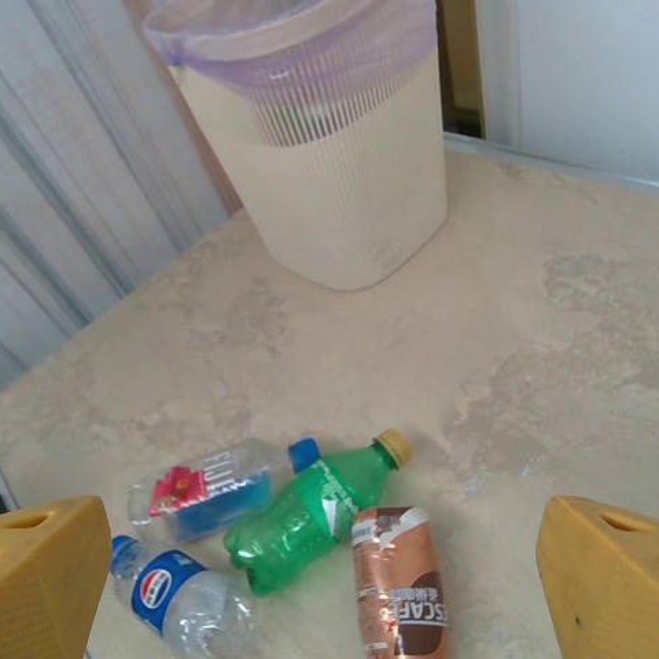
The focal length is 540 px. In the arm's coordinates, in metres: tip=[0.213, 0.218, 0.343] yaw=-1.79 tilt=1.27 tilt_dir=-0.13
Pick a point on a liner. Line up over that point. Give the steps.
Liner: at (295, 55)
Where the gripper would land: below the picture
Gap right in the picture: about -0.039 m
Gap up in the picture: about 0.405 m
Picture right, in the arm's axes = (cos(yaw), sin(yaw)) = (cos(-1.79), sin(-1.79)) = (-0.217, -0.976)
Picture up, in the arm's axes = (-sin(yaw), cos(yaw)) = (0.976, -0.217)
Move = gap right * picture right + gap up * picture up = -0.039 * (-0.217, -0.976) + 0.405 * (0.976, -0.217) = (0.404, -0.050) m
Target = tip + move = (0.213, 0.218) + (0.404, -0.050) = (0.617, 0.168) m
Length of the move = sqrt(0.404^2 + (-0.050)^2) = 0.407 m
Lined up to begin with (within 0.02 m)? 0.407 >= 0.02, so no
